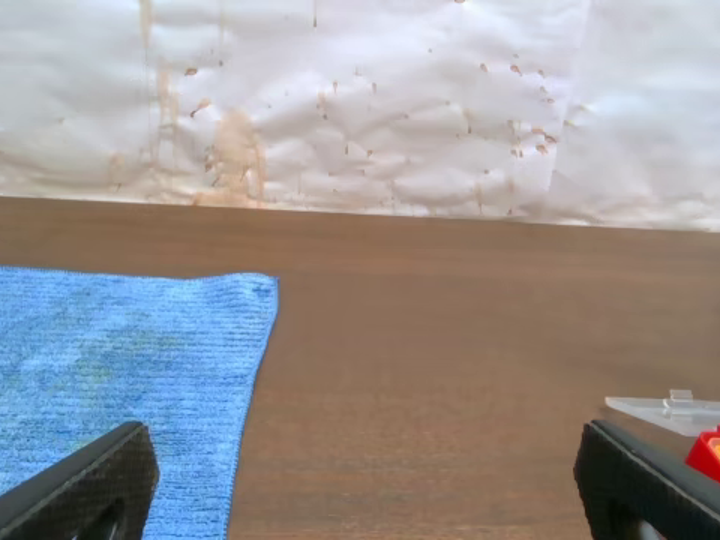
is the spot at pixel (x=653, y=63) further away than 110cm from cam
no
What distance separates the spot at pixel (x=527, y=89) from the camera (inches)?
Maybe 22.3in.
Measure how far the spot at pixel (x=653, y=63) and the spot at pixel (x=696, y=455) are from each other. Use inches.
Straight line: 18.8in.
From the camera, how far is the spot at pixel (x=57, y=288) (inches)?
Close to 16.8in.
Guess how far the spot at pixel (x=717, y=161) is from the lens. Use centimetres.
61.4cm.
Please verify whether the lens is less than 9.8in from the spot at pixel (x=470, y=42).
no
